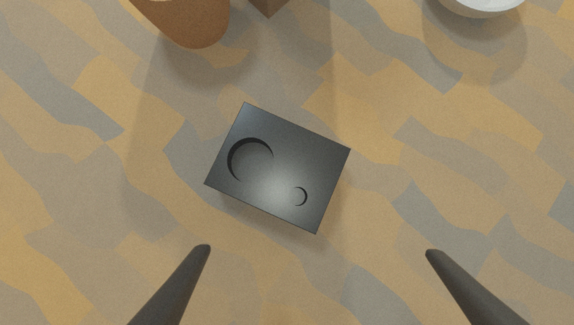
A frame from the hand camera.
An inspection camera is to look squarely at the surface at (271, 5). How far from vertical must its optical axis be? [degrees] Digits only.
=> 90
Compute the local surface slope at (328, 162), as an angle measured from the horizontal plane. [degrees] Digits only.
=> 0
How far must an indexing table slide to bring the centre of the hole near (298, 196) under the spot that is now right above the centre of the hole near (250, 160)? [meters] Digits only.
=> 0.04
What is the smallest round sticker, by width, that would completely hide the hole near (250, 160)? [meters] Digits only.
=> 0.03
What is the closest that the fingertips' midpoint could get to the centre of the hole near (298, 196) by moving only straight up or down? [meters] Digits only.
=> 0.02
